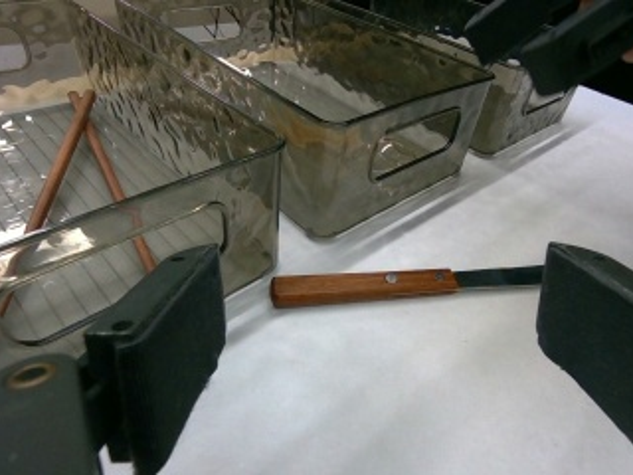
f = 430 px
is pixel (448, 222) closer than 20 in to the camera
yes
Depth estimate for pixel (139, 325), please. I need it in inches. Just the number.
2.7
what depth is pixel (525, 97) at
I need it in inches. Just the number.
13.0
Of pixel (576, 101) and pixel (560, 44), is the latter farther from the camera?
no
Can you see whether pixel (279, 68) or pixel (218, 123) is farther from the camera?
pixel (279, 68)
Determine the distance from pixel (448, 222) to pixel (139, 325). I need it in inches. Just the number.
9.6
